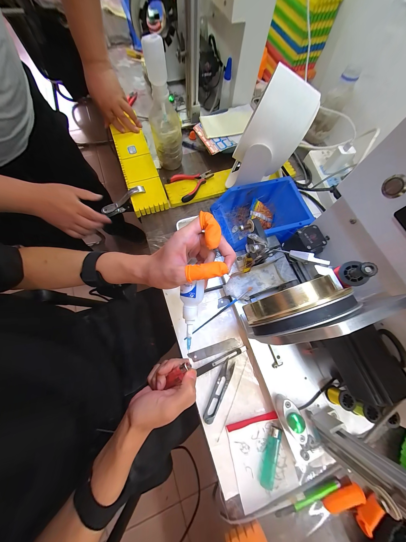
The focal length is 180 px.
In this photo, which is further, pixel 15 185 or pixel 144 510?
pixel 144 510

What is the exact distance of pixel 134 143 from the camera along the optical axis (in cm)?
47.1

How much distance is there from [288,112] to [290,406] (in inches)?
18.34

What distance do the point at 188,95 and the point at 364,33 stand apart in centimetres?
37.6

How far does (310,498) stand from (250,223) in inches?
17.10

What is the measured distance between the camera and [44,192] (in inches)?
13.25

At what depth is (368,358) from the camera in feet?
0.84

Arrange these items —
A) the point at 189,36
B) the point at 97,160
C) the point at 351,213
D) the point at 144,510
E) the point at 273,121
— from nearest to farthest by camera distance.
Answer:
the point at 351,213 < the point at 273,121 < the point at 189,36 < the point at 144,510 < the point at 97,160

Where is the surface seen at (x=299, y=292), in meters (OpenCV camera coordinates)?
(0.100, 0.023, 0.181)

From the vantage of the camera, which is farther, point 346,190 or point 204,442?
point 204,442

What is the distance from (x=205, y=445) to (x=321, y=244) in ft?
3.39

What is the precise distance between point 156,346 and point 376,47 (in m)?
0.80

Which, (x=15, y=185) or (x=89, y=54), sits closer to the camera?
(x=15, y=185)

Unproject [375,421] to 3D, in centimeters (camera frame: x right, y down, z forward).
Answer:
(26.3, 23.0, 27.0)

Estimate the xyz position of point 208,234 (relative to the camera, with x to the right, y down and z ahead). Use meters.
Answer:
(0.007, -0.043, 0.209)

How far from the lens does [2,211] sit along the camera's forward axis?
338mm

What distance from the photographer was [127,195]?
419mm

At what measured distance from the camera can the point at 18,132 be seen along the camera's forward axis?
419 mm

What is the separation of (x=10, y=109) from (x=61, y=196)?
228 millimetres

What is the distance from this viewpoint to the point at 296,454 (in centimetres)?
28.0

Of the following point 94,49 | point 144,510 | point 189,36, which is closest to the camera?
point 189,36

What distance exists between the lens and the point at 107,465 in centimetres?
21.5

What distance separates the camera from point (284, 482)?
0.917 feet
